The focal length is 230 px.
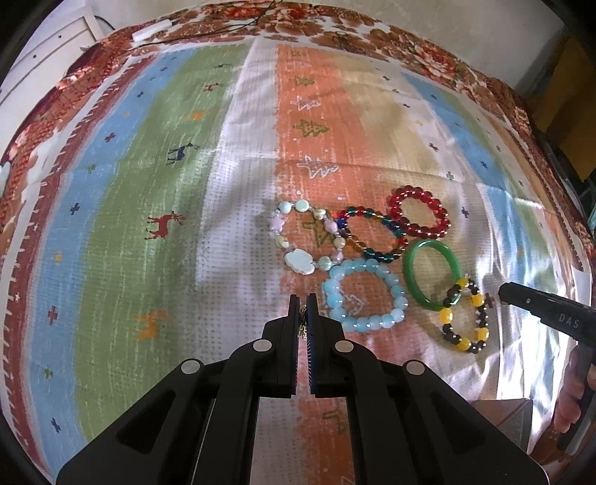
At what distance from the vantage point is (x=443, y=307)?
174 millimetres

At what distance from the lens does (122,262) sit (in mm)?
147

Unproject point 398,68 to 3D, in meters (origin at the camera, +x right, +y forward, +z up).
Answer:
(0.263, 0.443, 0.484)

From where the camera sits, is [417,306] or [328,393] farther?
[417,306]

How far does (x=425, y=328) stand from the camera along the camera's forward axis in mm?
170

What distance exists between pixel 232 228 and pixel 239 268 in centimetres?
3.4

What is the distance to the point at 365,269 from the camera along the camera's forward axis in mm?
184

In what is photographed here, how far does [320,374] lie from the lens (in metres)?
0.07

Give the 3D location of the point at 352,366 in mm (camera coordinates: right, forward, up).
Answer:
(17, 66, -39)

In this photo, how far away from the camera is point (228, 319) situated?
147mm

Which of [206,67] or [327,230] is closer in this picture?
[327,230]

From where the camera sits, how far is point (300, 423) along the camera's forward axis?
0.405 ft

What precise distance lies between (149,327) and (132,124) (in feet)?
0.87

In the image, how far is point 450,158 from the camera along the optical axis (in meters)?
0.28

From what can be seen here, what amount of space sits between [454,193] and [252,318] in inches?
11.06

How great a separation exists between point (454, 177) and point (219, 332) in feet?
1.10

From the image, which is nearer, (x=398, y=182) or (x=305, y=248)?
(x=305, y=248)
